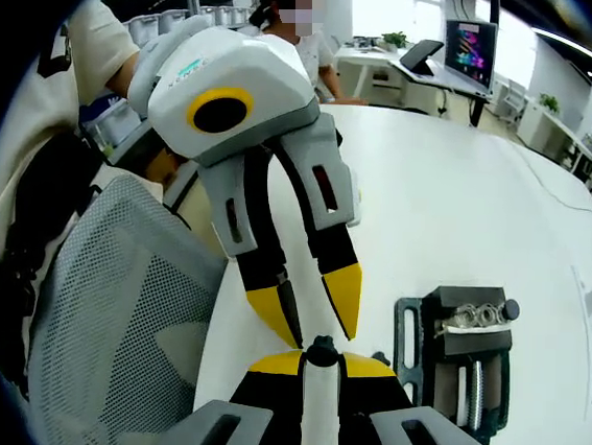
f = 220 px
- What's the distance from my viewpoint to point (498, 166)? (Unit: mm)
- 321 millimeters
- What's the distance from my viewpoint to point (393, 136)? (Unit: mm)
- 394 millimeters
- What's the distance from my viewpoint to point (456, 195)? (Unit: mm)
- 273 millimeters
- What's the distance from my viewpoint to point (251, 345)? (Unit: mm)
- 183 millimeters
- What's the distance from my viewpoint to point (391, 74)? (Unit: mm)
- 2876 millimeters
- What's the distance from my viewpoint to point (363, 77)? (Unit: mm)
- 1584 millimeters
